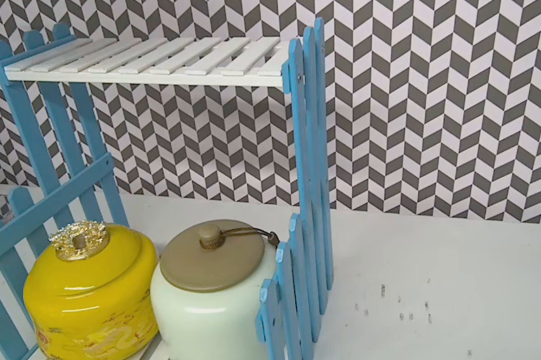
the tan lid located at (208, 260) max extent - 9.9 centimetres
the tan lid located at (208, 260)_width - 6.1 centimetres
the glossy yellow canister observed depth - 39.5 centimetres
